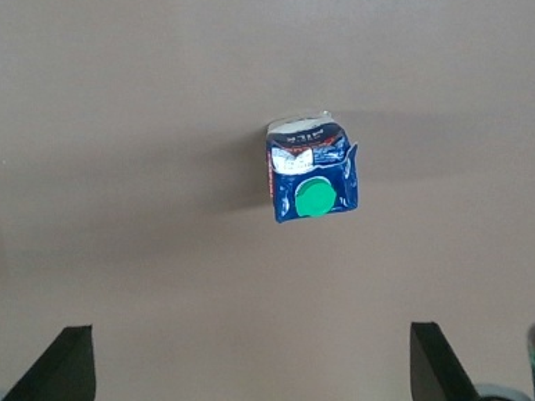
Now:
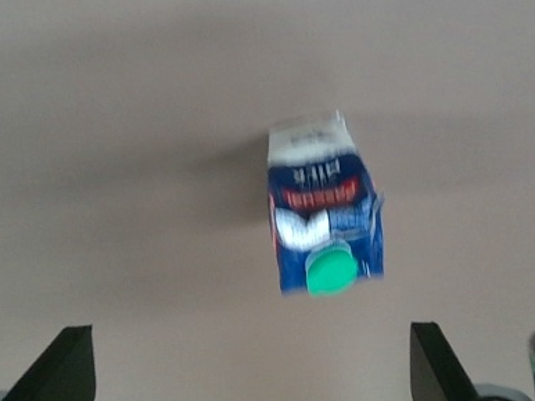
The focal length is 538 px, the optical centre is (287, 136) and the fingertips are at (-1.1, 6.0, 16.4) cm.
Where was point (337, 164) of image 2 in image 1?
[321, 130]
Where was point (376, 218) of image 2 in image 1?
[350, 160]
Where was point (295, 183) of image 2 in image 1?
[287, 141]
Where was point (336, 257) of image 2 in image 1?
[318, 185]
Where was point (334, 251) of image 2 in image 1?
[317, 181]
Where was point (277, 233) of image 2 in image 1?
[273, 166]
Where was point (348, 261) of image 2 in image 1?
[327, 189]
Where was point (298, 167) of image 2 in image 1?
[290, 134]
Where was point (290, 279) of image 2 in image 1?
[283, 205]
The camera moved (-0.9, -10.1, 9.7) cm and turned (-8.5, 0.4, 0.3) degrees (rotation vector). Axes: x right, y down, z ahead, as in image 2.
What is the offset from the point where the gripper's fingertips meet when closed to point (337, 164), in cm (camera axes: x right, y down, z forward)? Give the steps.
In image 1: (321, 130)
Lens distortion: small
With the camera's turn undone = (321, 130) rotated by (8.5, -0.4, -0.3) degrees = (317, 49)
Shift in y = 49 - 164 = -115 px
Pixels from centre = 49 - 136 = -87 px
Depth = (focal length * move down - pixels from centre * move ahead) / shift = (538 * (-10.1) - (-87) * 9.7) / (-115) = (-5433.8 - (-843.9)) / (-115) = -4589.9 / (-115) = 39.9 cm
Right of the camera = (x - centre x) * depth / focal length = (337 - 287) * 39.9 / 538 = 3.7 cm
Down from the camera = (y - centre y) * depth / focal length = (164 - 136) * 39.9 / 538 = 2.1 cm
Offset = (right, down, depth) - fingertips = (3.7, 2.1, 39.9) - (-1.1, 6.0, 16.4) = (4.8, -3.9, 23.5) cm
If I closed now, would that point be between the fingertips? no
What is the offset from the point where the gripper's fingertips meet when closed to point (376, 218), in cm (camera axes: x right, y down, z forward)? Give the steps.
In image 1: (350, 160)
Lens distortion: small
With the camera's turn undone = (350, 160) rotated by (8.5, -0.4, -0.3) degrees = (346, 80)
Shift in y = 80 - 218 = -138 px
Pixels from centre = 80 - 136 = -56 px
Depth = (focal length * move down - pixels from centre * move ahead) / shift = (538 * (-10.1) - (-56) * 9.7) / (-138) = (-5433.8 - (-543.2)) / (-138) = -4890.6 / (-138) = 35.4 cm
Right of the camera = (x - centre x) * depth / focal length = (376 - 287) * 35.4 / 538 = 5.9 cm
Down from the camera = (y - centre y) * depth / focal length = (218 - 136) * 35.4 / 538 = 5.4 cm
Offset = (right, down, depth) - fingertips = (5.9, 5.4, 35.4) - (-1.1, 6.0, 16.4) = (7.0, -0.6, 19.0) cm
If I closed now, would that point be between the fingertips? no
